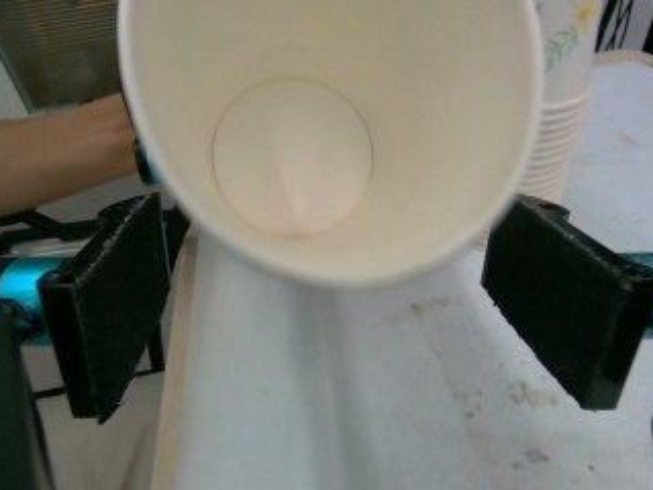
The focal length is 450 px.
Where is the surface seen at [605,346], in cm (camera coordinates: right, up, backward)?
(4.5, -1.6, -7.5)

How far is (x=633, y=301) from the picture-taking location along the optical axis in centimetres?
7.1

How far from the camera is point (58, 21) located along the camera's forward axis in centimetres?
196.6

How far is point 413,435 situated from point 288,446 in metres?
0.059

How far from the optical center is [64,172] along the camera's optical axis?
0.313 metres

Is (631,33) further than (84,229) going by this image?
No

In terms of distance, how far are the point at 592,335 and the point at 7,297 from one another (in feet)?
0.327

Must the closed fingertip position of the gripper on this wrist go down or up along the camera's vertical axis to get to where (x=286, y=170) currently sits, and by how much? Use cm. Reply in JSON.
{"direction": "up", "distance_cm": 3.0}

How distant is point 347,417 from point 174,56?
7.45 inches

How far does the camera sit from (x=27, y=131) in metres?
0.311

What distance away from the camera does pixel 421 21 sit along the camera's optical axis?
9.8 centimetres

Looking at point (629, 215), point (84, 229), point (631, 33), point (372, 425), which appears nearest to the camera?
point (372, 425)

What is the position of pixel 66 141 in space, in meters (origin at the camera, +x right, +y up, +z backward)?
(-0.189, 0.075, -0.307)

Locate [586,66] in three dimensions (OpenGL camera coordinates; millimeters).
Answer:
(134, 93, -240)

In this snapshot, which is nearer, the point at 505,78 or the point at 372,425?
the point at 505,78

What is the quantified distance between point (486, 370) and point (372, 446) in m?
0.073

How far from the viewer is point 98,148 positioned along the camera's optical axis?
12.14 inches

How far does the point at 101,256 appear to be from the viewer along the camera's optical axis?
72 mm

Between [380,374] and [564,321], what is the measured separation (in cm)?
16.4

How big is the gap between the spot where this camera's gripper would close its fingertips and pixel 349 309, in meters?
0.169

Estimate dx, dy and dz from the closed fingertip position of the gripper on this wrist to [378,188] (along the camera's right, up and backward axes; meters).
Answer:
(0.015, 0.023, -0.021)

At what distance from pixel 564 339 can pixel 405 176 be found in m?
0.055

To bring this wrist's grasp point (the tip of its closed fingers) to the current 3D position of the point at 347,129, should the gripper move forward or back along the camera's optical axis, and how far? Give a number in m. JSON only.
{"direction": "forward", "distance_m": 0.024}

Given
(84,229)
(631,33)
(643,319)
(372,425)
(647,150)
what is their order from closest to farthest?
(643,319)
(372,425)
(647,150)
(631,33)
(84,229)

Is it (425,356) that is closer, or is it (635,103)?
(425,356)

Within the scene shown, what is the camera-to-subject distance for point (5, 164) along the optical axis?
307 millimetres

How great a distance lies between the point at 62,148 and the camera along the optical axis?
0.307m
